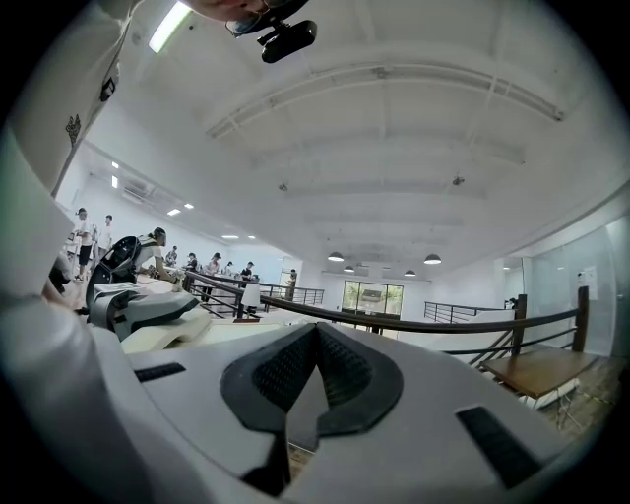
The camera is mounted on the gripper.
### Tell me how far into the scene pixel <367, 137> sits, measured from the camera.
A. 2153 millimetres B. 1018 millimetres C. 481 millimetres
A

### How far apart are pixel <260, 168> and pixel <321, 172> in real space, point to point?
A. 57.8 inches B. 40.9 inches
A

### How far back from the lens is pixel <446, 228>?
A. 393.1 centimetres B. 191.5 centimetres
A

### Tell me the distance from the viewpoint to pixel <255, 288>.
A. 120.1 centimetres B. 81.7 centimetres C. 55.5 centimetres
A

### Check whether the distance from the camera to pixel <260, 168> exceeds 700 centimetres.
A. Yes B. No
B

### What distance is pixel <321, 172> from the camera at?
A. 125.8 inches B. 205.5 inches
A

